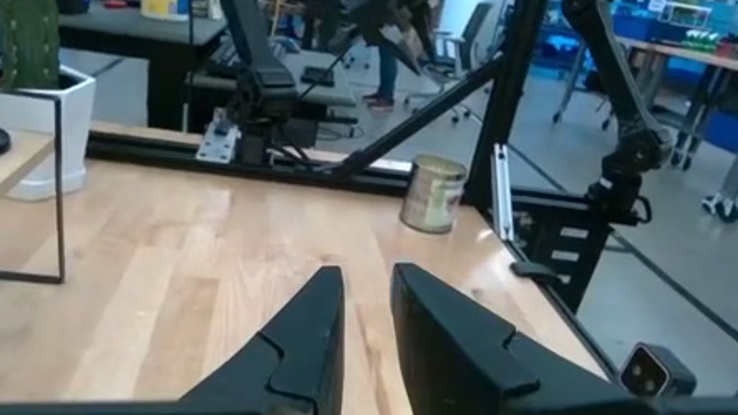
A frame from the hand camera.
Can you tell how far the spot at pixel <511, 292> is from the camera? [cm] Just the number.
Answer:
64.6
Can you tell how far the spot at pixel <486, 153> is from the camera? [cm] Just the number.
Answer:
85.2
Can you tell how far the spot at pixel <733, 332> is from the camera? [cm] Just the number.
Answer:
244.8
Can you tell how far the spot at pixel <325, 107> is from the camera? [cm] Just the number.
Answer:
113.3
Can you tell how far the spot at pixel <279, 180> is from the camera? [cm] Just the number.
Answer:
81.5
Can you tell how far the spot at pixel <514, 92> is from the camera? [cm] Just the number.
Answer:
81.3
